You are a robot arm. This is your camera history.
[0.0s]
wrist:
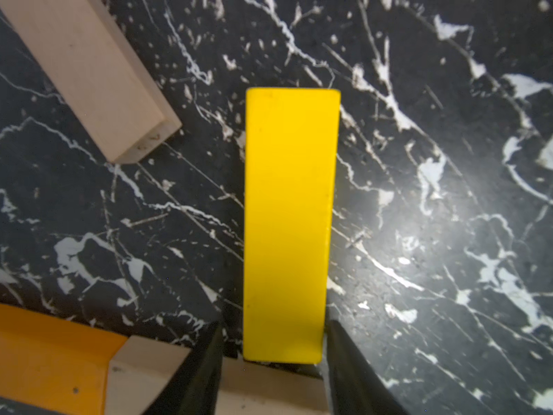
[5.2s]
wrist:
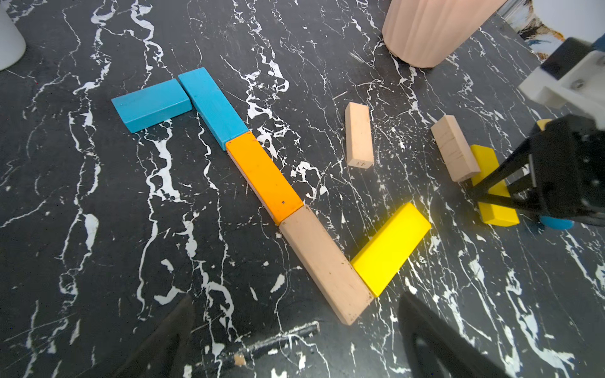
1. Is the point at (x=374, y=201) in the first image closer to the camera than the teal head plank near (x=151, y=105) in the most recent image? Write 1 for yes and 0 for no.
1
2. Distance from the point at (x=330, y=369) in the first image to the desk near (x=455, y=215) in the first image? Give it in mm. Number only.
74
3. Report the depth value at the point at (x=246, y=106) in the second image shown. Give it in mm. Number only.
238
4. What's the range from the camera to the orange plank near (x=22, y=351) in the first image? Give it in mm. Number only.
92
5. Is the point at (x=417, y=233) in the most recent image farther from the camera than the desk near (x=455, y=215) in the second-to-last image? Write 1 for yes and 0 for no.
1
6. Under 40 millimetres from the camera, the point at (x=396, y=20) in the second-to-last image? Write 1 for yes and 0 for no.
0
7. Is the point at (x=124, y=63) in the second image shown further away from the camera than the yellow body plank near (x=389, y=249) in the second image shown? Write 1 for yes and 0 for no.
1
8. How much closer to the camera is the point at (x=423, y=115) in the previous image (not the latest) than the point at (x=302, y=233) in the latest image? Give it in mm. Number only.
95
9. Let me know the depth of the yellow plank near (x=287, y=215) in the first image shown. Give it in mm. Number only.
77
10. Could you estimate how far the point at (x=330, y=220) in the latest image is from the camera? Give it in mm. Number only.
203
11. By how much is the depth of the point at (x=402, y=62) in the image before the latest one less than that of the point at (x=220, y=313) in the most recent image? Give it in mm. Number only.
77
